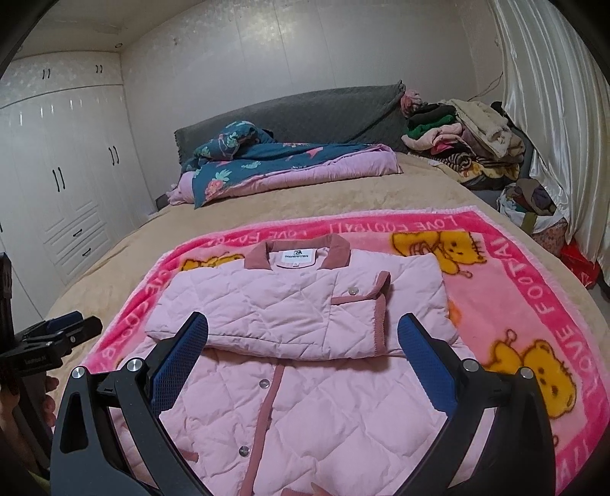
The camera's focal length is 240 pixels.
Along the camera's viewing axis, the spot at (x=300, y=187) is 118.0 cm out.
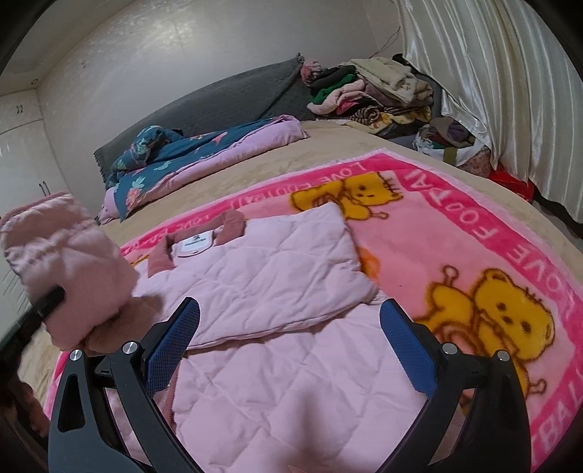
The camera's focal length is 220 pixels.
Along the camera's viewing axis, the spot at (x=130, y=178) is 110.8 cm out.
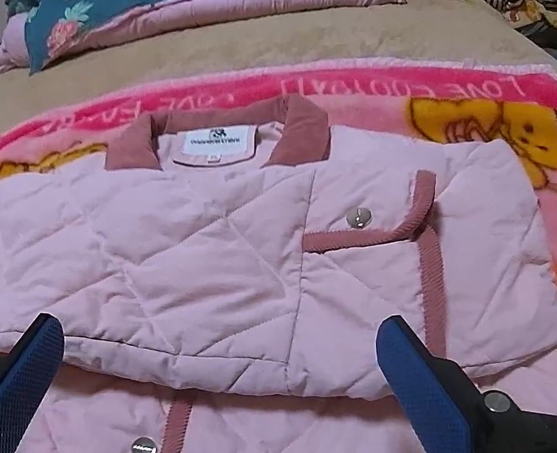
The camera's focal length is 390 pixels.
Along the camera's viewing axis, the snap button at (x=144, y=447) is 17.2 cm out.
